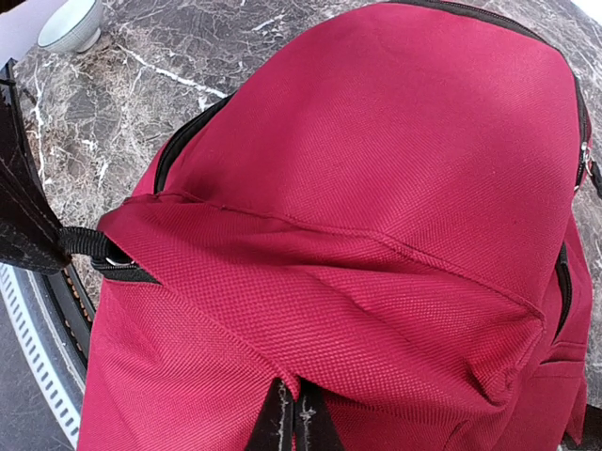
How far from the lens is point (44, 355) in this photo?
24.6 centimetres

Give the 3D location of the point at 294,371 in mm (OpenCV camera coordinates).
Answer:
(1, 37, 76)

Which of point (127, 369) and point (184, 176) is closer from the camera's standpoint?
point (127, 369)

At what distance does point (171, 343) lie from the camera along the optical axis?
106mm

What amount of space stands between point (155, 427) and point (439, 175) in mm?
154

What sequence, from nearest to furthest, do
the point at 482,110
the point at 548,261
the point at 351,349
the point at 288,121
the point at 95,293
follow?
the point at 351,349 → the point at 548,261 → the point at 482,110 → the point at 288,121 → the point at 95,293

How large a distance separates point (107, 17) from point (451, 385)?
57.6 cm

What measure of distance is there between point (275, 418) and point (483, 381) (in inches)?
2.92

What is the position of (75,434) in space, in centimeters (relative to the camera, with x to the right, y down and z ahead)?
(-21.3, 20.6, 22.1)

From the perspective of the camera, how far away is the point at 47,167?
1.005ft

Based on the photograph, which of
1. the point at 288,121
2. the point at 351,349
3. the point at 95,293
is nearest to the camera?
the point at 351,349

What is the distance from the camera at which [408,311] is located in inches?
3.67

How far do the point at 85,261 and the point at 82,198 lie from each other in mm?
68

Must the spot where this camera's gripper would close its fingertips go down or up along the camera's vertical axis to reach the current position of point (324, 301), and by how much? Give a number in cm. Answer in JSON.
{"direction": "up", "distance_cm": 3.2}

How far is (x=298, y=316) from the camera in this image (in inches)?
3.14

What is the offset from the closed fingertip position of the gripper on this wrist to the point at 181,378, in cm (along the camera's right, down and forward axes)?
(-4.1, 0.4, 1.1)

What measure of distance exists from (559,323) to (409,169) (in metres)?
0.122

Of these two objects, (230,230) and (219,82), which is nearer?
(230,230)

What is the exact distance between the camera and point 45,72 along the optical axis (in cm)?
36.5

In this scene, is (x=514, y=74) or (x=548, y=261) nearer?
(x=548, y=261)

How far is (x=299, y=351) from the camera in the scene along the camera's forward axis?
0.250 ft

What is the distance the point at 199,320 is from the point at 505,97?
0.547 ft

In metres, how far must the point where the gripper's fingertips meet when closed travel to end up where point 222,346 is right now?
0.026

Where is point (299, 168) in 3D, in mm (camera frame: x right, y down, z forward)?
(3, -26, 144)

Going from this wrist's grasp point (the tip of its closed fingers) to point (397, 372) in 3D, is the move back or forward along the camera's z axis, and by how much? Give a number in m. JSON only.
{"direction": "back", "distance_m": 0.017}

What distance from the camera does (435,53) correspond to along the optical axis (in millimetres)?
150

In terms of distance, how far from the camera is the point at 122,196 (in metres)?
0.275
